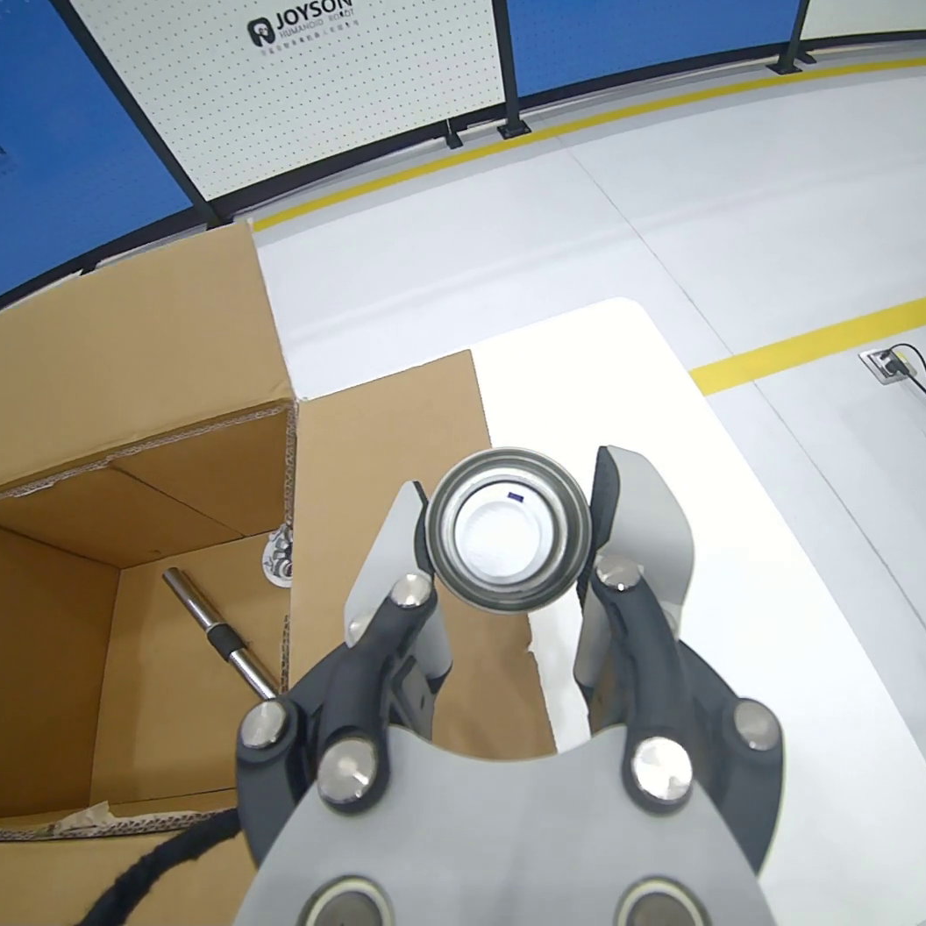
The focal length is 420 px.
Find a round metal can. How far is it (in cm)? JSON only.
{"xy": [509, 529], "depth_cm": 9.8}
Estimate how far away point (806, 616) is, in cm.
32.1
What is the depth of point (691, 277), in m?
1.383
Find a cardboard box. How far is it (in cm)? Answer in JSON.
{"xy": [142, 423], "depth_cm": 27.3}
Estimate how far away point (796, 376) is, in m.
1.161
